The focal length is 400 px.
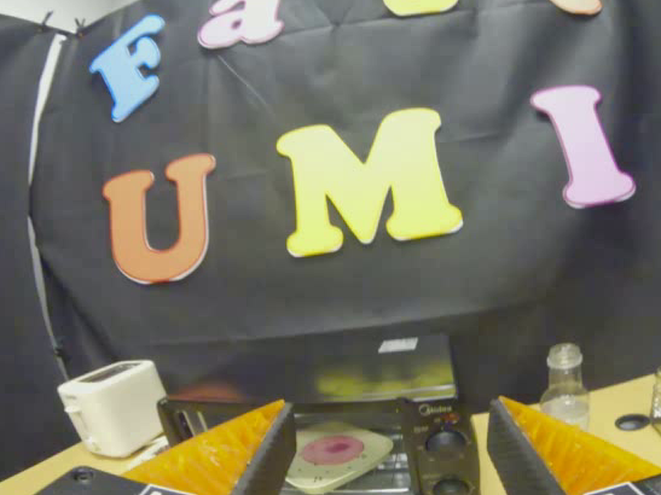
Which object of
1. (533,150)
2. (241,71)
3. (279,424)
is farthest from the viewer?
(241,71)

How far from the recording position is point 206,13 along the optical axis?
75.7 cm

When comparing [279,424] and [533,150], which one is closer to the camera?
[279,424]

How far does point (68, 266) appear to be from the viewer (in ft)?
2.570

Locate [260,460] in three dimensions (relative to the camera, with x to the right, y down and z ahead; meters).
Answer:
(-0.023, 0.071, 0.097)

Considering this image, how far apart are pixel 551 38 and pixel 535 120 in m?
0.236

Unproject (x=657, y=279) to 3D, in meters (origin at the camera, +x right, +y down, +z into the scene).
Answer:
(0.598, 0.064, 0.524)

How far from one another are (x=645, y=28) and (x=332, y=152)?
0.795 meters

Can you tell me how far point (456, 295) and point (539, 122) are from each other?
392 millimetres

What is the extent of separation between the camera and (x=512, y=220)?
0.605 meters

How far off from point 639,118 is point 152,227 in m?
1.024

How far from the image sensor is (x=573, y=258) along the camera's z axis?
22.56 inches

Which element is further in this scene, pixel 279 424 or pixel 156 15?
pixel 156 15

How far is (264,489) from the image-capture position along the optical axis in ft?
0.306

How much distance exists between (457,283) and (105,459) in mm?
786

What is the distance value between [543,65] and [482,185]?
1.047ft

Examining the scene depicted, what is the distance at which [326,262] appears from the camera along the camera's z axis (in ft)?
2.331

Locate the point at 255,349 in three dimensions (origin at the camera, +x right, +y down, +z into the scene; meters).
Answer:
(-0.153, 0.227, 0.736)

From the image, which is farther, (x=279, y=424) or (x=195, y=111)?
(x=195, y=111)

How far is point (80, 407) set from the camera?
53.1 centimetres

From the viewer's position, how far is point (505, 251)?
607mm

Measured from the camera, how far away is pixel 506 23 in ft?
2.004

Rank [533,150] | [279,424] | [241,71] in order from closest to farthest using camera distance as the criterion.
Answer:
1. [279,424]
2. [533,150]
3. [241,71]
